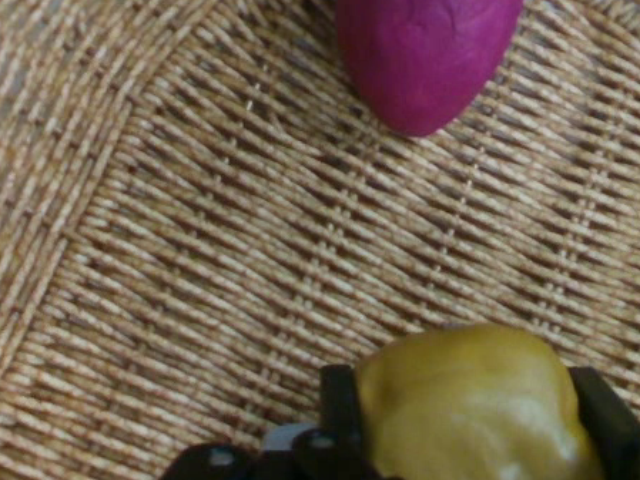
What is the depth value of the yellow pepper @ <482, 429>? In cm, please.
14.6cm
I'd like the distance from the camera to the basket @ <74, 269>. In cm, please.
21.7cm
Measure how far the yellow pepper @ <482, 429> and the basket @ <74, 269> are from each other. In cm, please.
11.6cm
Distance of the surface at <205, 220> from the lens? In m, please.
0.226m
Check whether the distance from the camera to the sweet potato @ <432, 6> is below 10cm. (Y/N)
N
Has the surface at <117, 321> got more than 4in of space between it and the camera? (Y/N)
Y
